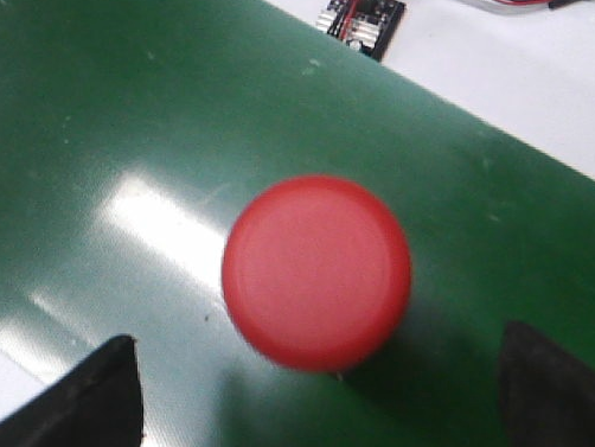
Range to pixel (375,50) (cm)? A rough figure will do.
27 centimetres.
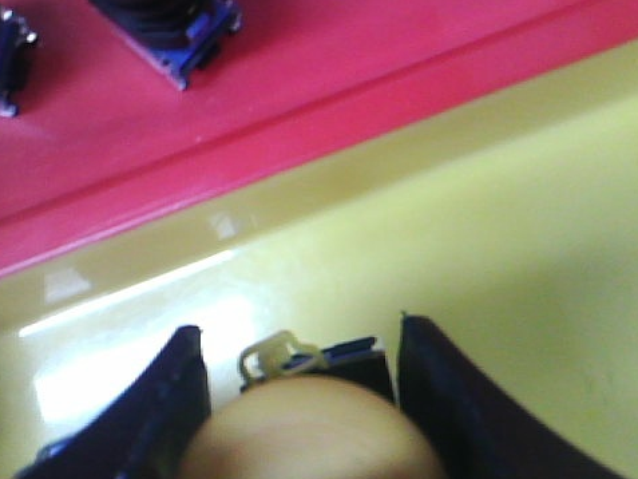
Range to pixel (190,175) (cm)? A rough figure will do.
18 centimetres.
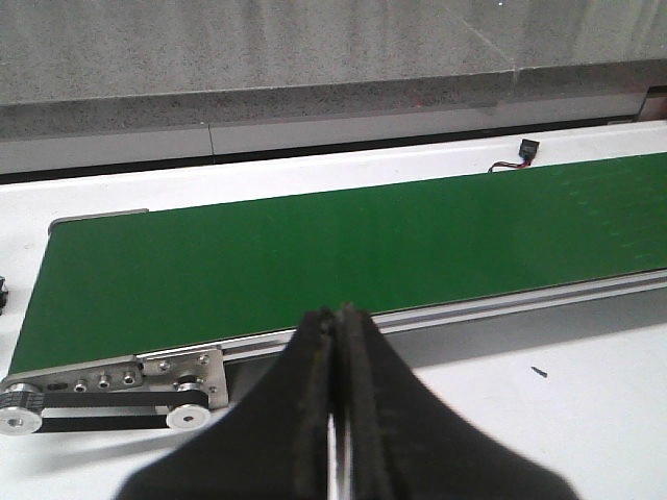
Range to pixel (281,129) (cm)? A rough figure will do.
62 centimetres.
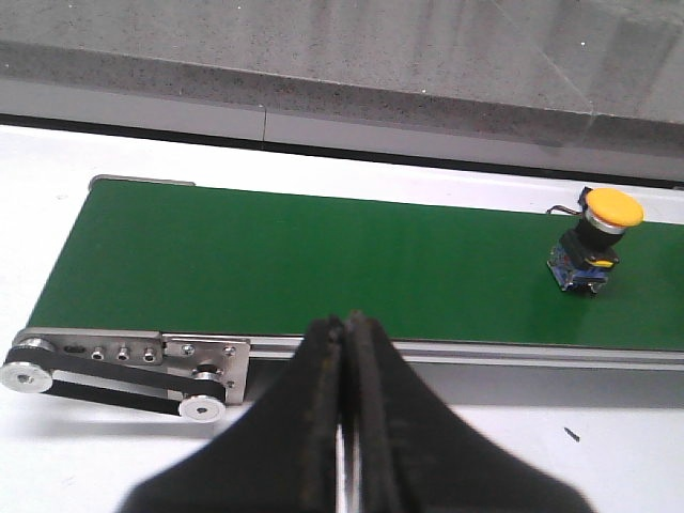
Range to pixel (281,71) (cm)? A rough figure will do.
56 centimetres.
